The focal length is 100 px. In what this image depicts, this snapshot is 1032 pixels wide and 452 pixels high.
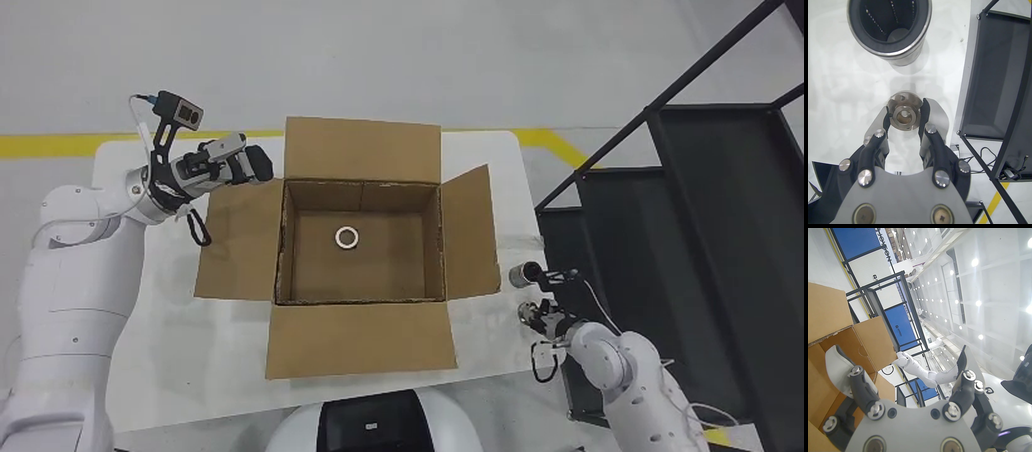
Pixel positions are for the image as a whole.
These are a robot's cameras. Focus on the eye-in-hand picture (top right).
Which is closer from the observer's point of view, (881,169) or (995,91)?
(881,169)

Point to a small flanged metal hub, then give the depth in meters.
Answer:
[904, 114], 0.118 meters

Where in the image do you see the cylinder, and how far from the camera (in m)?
(890, 32), 0.109 m

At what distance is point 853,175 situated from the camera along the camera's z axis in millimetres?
61

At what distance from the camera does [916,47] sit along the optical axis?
0.066 m

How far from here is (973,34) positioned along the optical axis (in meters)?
0.643

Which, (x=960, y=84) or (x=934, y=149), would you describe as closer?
(x=934, y=149)

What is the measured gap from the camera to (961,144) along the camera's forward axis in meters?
0.893

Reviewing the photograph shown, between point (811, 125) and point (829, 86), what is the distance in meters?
0.086

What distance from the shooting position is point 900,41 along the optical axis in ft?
0.192

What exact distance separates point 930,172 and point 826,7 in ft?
0.697

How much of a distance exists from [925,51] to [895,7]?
0.187 feet

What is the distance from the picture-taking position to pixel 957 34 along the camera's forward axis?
11.5cm

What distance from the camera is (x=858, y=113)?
145 millimetres

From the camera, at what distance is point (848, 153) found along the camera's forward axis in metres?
0.169

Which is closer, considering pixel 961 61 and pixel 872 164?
pixel 872 164

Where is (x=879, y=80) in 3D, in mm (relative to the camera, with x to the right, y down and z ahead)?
(-56, -43, 130)

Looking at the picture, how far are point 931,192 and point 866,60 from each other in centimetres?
14.9

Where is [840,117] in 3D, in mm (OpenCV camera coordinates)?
(-128, 10, 146)
